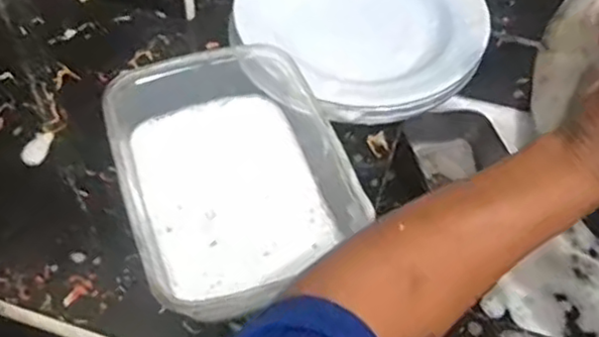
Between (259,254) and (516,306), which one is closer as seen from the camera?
(259,254)

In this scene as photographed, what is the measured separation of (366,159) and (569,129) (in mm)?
241

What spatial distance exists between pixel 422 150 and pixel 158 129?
1.017 ft

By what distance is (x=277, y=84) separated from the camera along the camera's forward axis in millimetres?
640

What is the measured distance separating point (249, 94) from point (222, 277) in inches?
7.53

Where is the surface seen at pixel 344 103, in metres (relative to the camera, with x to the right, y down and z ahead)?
(0.041, -0.060, 0.621)

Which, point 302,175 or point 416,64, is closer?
point 302,175

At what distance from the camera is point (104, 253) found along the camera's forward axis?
22.75 inches

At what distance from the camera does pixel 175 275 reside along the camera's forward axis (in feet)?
1.79

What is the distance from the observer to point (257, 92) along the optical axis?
65.2 centimetres

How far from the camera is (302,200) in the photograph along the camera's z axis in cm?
58.9

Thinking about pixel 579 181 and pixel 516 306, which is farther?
pixel 516 306

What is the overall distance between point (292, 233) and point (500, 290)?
9.22 inches

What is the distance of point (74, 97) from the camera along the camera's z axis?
674 millimetres

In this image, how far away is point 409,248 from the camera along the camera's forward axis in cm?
39.8

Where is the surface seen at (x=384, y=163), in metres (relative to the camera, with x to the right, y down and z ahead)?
(0.082, -0.004, 0.655)

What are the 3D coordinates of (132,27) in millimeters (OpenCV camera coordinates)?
(-183, -154, 736)

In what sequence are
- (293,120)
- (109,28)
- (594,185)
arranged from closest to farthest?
1. (594,185)
2. (293,120)
3. (109,28)

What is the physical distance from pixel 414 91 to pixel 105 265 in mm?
322

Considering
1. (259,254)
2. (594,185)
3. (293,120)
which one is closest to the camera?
(594,185)

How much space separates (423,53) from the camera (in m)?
0.68

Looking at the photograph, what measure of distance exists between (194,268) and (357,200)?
0.14 m

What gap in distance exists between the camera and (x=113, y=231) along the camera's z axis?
588 mm
